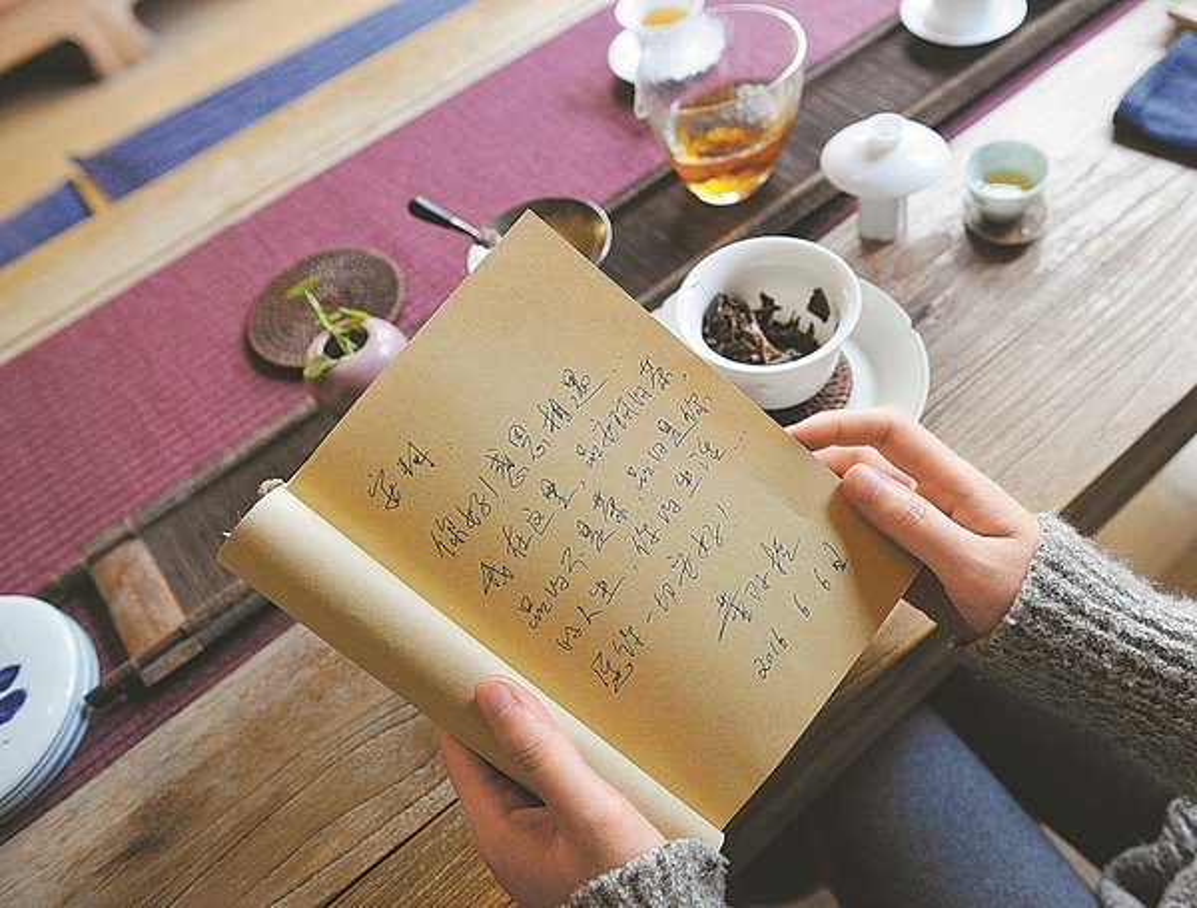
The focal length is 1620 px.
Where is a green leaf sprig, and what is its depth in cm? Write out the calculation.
Location: (332, 324)
Endpoints: (312, 276), (340, 358)
Span in pixels = √((340 - 312)² + (358 - 276)²) = 87 px
Actual span ≈ 4.4 cm
Distance from the camera = focal length × actual span / span in pixels = 1620 × 4.4 / 87 = 81.9 cm
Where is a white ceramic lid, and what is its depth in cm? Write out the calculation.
Location: (884, 156)
Endpoints: (820, 160), (950, 152)
Span in pixels = √((950 - 820)² + (160 - 152)²) = 130 px
Actual span ≈ 6.8 cm
Distance from the camera = focal length × actual span / span in pixels = 1620 × 6.8 / 130 = 84.7 cm
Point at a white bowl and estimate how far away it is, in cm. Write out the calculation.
Location: (791, 294)
Endpoints: (697, 264), (838, 352)
Span in pixels = √((838 - 697)² + (352 - 264)²) = 166 px
Actual span ≈ 8.2 cm
Distance from the camera = focal length × actual span / span in pixels = 1620 × 8.2 / 166 = 80.0 cm
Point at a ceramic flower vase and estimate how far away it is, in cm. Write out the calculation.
Location: (354, 366)
Endpoints: (316, 400), (396, 328)
Span in pixels = √((396 - 316)² + (400 - 328)²) = 108 px
Actual span ≈ 5.4 cm
Distance from the camera = focal length × actual span / span in pixels = 1620 × 5.4 / 108 = 81.0 cm
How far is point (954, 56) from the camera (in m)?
0.98
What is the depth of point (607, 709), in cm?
65.2
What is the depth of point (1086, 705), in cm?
70.8
